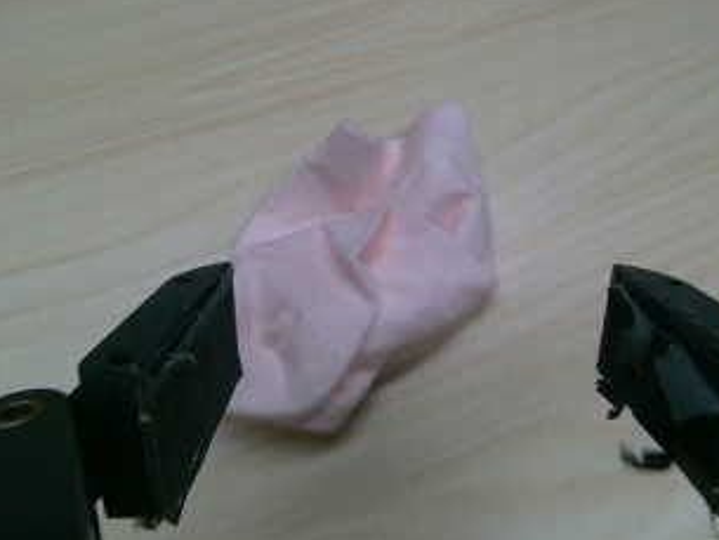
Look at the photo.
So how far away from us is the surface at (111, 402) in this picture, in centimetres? Roughly 6.4 centimetres from the viewpoint.
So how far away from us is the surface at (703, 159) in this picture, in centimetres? Roughly 18.7 centimetres from the viewpoint.
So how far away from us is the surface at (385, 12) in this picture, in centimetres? Roughly 21.4 centimetres from the viewpoint.
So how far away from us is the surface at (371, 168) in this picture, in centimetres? Roughly 17.4 centimetres from the viewpoint.
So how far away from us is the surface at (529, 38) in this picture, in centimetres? Roughly 21.0 centimetres from the viewpoint.
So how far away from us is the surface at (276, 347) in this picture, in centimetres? Roughly 13.5 centimetres from the viewpoint.
